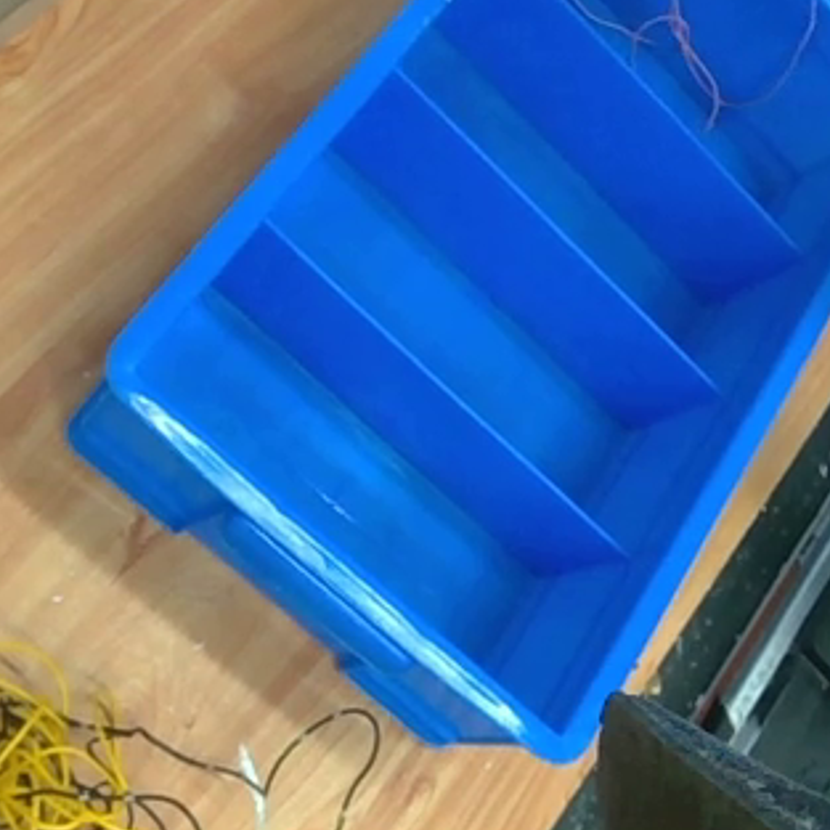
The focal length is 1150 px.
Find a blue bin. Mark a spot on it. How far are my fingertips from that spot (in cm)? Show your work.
Where the fingertips would meet: pixel (264, 718), depth ≈ 14.9 cm
Blue bin: pixel (499, 491), depth ≈ 43.5 cm
Ahead = object depth - fingertip depth = 43.5 - 14.9 = 28.6 cm
Right of the fingertips ≈ 8.6 cm
Down from the fingertips ≈ -5.2 cm
Total distance = sqrt(ahead^2 + right^2 + down^2) = sqrt(28.6^2 + 8.6^2 + (-5.2)^2) = 30.3 cm
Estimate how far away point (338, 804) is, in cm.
43.4
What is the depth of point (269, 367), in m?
0.440
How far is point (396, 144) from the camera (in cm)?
43.9
